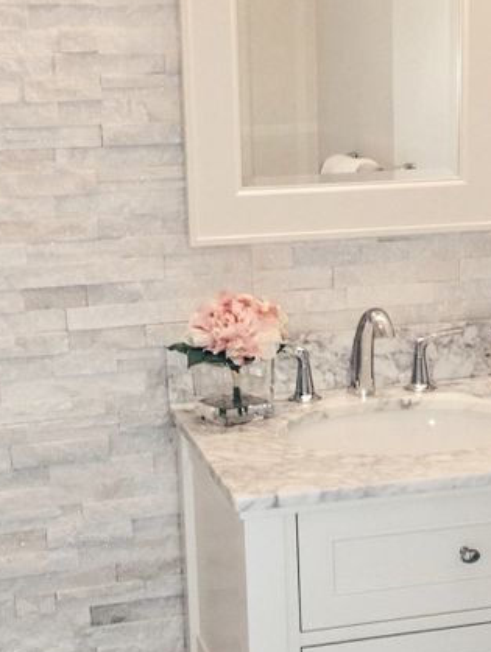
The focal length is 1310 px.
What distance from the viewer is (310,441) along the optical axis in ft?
6.94

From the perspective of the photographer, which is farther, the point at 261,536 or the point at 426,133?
the point at 426,133

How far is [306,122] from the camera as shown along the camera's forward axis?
215cm

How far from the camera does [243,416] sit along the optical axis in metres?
2.06

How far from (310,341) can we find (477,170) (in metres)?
0.41

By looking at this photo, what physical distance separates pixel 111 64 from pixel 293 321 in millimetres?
522

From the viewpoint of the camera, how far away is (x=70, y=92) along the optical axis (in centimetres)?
209

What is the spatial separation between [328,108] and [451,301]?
0.41m

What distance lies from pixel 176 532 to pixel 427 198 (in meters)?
0.71

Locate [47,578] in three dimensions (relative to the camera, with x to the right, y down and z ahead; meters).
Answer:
(-0.33, 0.42, 2.20)

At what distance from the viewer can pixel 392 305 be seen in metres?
2.27

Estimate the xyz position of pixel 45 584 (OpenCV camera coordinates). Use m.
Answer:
(-0.33, 0.43, 2.20)

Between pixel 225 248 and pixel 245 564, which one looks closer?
pixel 245 564

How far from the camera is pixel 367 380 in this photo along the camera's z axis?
2.21m

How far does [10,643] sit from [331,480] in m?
0.77

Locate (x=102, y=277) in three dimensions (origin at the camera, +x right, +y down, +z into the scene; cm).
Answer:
(-23, -8, 215)

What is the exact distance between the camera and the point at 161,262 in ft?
7.10

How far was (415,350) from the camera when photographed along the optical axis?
2.24 m

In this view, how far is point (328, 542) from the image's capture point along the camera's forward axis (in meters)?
1.72

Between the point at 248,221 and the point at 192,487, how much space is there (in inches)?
17.7
